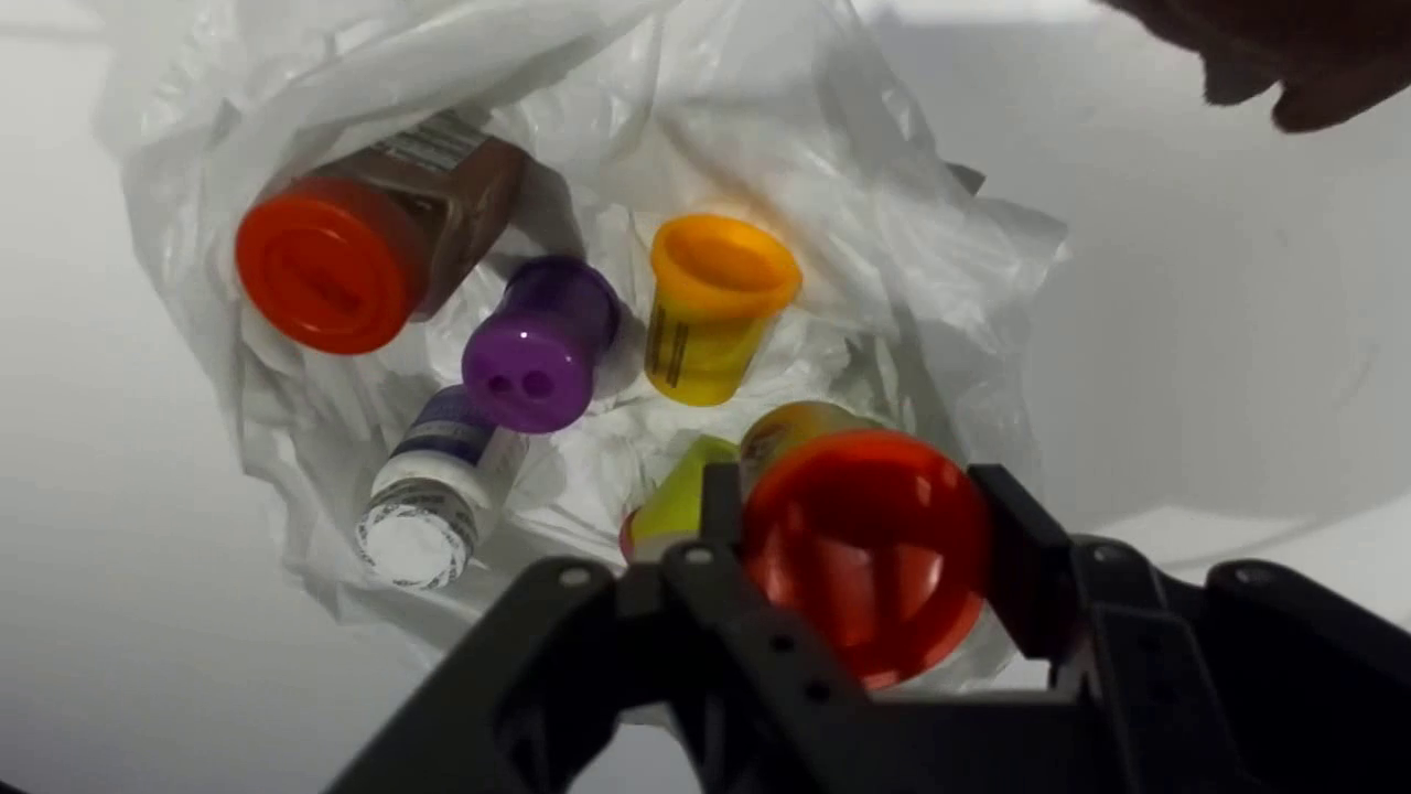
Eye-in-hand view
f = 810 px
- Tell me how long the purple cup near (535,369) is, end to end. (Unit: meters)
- 0.070 m
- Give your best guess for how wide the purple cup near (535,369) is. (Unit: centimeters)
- 4.0 cm
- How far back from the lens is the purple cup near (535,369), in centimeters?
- 27.0 cm
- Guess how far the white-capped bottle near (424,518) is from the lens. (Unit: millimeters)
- 276 mm
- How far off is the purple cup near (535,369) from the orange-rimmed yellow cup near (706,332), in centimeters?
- 5.8 cm
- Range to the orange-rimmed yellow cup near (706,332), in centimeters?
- 26.8 cm
